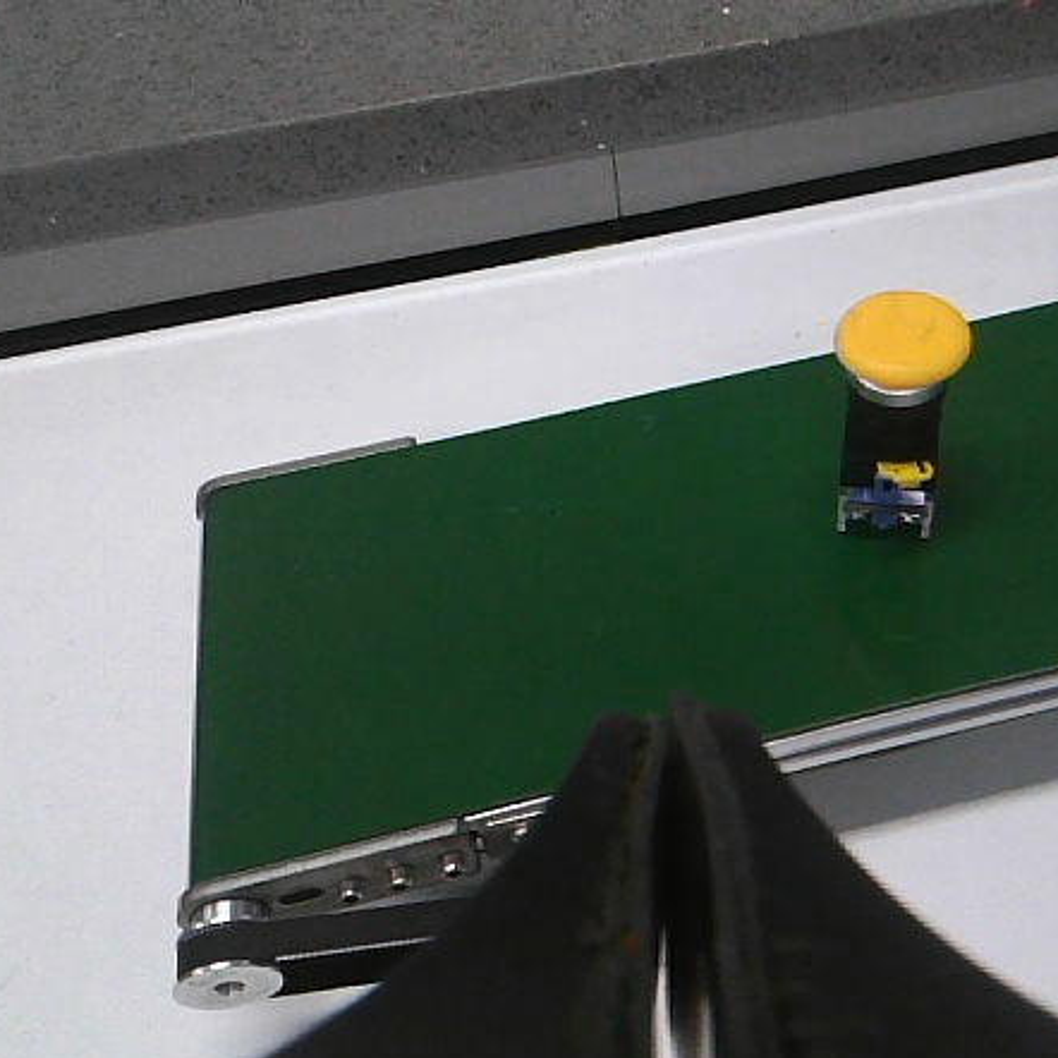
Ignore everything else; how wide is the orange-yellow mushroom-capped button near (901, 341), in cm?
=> I'd estimate 3.6 cm.
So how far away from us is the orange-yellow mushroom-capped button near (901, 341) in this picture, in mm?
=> Its depth is about 326 mm.
